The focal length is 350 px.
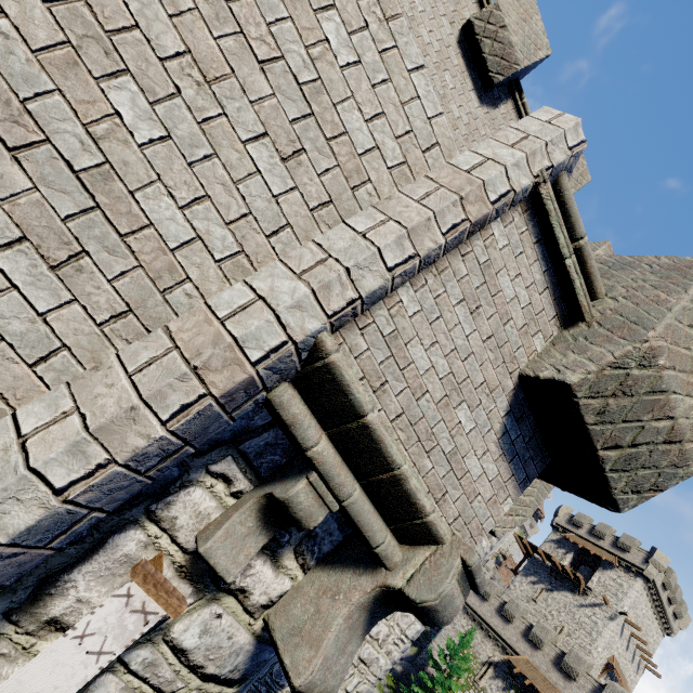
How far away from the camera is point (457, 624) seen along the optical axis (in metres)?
36.2

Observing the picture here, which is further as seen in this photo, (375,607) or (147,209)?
(375,607)

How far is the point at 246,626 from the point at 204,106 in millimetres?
3474

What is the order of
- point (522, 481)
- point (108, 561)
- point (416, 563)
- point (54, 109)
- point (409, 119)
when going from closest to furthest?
point (54, 109) → point (108, 561) → point (416, 563) → point (409, 119) → point (522, 481)

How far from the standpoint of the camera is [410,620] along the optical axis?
815cm

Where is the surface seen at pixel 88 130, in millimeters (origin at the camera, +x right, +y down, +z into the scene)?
(-1411, -1181, 1894)

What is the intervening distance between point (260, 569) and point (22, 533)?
1505 mm

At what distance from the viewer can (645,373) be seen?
248 cm

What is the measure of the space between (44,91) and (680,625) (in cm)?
6280

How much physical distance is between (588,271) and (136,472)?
369cm

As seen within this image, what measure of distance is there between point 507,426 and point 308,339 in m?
1.89

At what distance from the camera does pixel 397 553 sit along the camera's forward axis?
8.07 feet

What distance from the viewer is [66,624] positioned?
2014 mm

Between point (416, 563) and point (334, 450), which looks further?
point (416, 563)

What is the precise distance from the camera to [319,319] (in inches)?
76.2

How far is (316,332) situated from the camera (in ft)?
6.41

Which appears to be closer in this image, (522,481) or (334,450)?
(334,450)

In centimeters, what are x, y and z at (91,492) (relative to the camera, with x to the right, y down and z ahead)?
(-115, 66, 157)

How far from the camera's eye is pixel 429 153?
2830mm

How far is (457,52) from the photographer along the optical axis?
738 cm

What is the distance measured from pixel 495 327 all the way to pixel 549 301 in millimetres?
663

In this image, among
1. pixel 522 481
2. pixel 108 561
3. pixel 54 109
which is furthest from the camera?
pixel 522 481

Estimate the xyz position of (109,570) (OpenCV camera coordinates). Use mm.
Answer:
(-1427, 1349, 2090)
